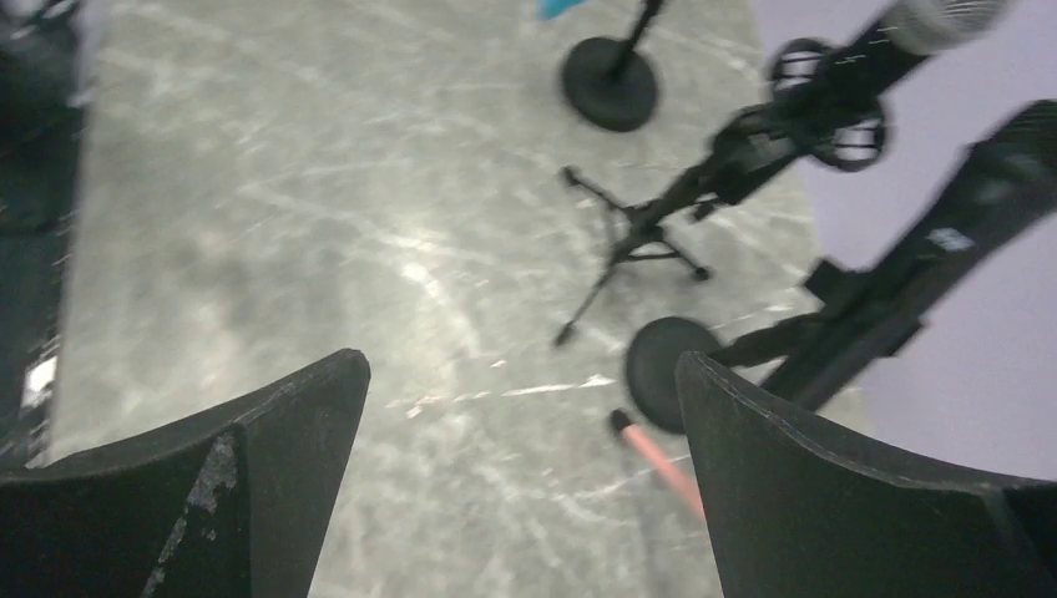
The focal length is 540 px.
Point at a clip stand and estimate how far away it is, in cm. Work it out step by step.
Pixel: (611, 90)
Edges: (565, 63), (650, 66)
Size in the image = √((650 - 565)² + (66 - 63)²) = 85 px
Physical size ≈ 9.6 cm
Depth = focal length × physical size / size in the image = 540 × 9.6 / 85 = 61.0 cm
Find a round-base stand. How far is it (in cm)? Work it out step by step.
Pixel: (673, 335)
Edges: (645, 416), (686, 319)
Size in the image = √((686 - 645)² + (416 - 319)²) = 105 px
Physical size ≈ 10.0 cm
Depth = focal length × physical size / size in the image = 540 × 10.0 / 105 = 51.4 cm
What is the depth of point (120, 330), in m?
0.412
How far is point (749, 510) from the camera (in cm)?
9.9
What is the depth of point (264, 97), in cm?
49.8
